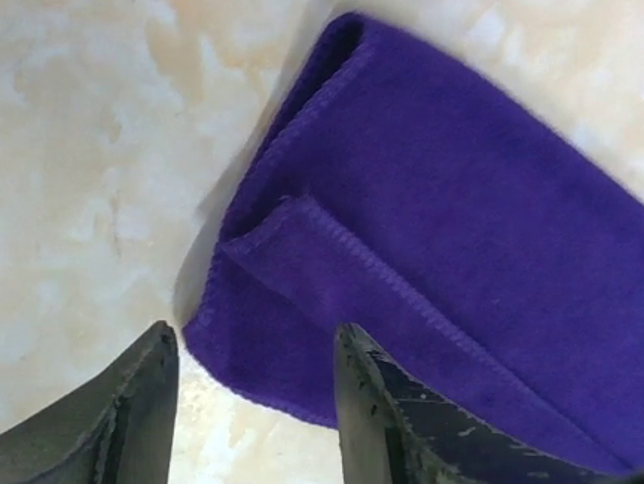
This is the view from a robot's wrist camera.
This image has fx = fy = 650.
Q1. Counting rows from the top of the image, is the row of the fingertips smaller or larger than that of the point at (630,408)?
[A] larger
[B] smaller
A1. B

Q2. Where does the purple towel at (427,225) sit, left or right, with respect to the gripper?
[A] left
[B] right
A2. B

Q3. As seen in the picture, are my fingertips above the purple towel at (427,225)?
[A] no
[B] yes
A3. A

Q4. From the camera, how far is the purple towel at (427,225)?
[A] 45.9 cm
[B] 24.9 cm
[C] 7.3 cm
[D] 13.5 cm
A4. B

